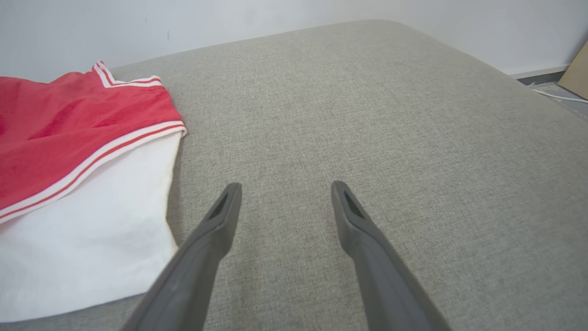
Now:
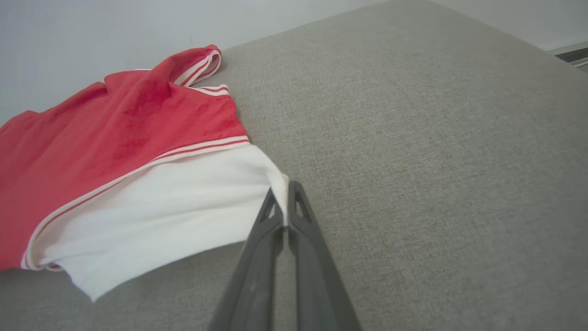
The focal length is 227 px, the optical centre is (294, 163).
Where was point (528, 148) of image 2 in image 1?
[497, 141]
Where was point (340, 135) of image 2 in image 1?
[338, 125]
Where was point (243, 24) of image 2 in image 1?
[225, 27]
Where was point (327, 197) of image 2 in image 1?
[330, 180]
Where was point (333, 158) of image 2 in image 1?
[333, 145]
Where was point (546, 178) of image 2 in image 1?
[515, 165]
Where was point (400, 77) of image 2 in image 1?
[386, 80]
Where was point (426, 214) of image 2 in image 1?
[421, 193]
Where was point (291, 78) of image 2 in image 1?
[285, 74]
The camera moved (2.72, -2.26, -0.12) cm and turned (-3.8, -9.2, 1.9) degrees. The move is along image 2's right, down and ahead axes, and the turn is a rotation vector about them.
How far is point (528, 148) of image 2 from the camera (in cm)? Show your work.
In image 1: (497, 141)
Lens distortion: too large to triangulate
Estimated depth ≈ 14.1 cm
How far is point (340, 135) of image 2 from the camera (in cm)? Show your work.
In image 1: (338, 125)
Lens distortion: small
Without the rotation = (338, 125) rotated by (3.8, 9.2, -1.9) degrees = (377, 105)
Parallax in x = 377 - 340 = 37 px
Pixels from centre = 377 - 294 = 83 px
Depth = (focal length × move right - pixels from centre × move ahead) / parallax = (227 × 2.72 - 83 × (-0.12)) / 37 = (617.44 - (-9.96)) / 37 = 627.4 / 37 = 17.0 cm
